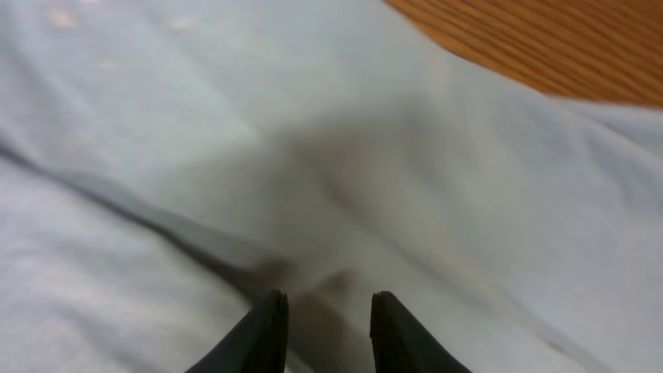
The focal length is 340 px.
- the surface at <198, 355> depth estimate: 12.4 centimetres
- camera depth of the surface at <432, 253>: 13.3 centimetres
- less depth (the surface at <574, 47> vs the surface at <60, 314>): the surface at <60, 314>
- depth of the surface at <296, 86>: 12.5 centimetres
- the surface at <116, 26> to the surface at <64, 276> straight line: 8.9 centimetres
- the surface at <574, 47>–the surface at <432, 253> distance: 10.5 centimetres
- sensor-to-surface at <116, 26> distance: 11.5 centimetres
